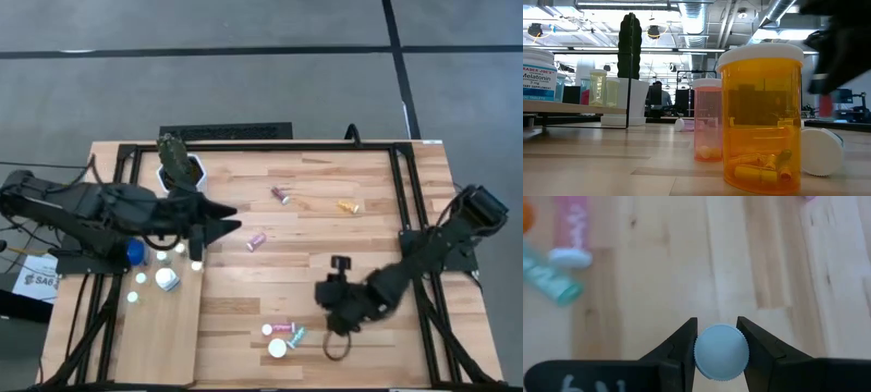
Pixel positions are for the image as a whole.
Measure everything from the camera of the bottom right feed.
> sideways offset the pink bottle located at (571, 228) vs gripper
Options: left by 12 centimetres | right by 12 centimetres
left by 12 centimetres
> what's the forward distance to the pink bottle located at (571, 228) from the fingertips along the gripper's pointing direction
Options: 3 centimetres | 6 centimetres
6 centimetres
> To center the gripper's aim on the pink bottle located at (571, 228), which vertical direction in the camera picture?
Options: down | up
up
